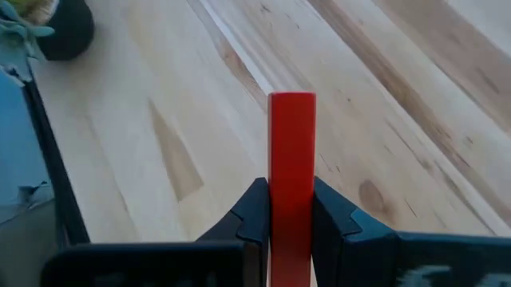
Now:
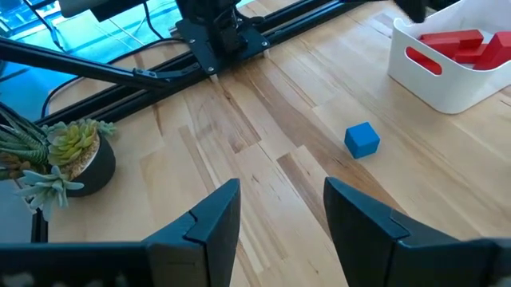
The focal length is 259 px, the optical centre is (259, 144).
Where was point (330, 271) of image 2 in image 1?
[365, 97]
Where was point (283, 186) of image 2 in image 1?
[302, 11]
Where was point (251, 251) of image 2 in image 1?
[270, 89]
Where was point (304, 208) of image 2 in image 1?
[330, 33]
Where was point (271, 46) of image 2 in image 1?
out of view
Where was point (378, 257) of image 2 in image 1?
on the gripper
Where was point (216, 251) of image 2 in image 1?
on the gripper
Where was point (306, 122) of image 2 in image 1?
out of view
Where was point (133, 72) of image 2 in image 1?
out of view
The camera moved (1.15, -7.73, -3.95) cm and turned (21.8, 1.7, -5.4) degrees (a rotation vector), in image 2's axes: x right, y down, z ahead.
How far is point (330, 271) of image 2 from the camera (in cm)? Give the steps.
Match in image 1: (365, 97)
Lens distortion: small
Corrected for the turn = (365, 97) rotated by (-21.8, -1.7, 5.4) degrees = (356, 207)
Parallax in y = 207 - 271 = -64 px
Pixels from centre = 207 - 144 = 63 px
Depth = (focal length * move down - pixels from centre * move ahead) / parallax = (259 * (-7.73) - 63 * (-3.95)) / (-64) = (-2002.07 - (-248.85)) / (-64) = -1753.22 / (-64) = 27.4 cm
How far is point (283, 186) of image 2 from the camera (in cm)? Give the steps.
Match in image 1: (302, 11)
Lens distortion: small
Corrected for the turn = (302, 11) rotated by (-21.8, -1.7, 5.4) degrees = (297, 123)
Parallax in y = 123 - 186 = -63 px
Pixels from centre = 123 - 144 = -21 px
Depth = (focal length * move down - pixels from centre * move ahead) / parallax = (259 * (-7.73) - (-21) * (-3.95)) / (-63) = (-2002.07 - 82.95) / (-63) = -2085.02 / (-63) = 33.1 cm
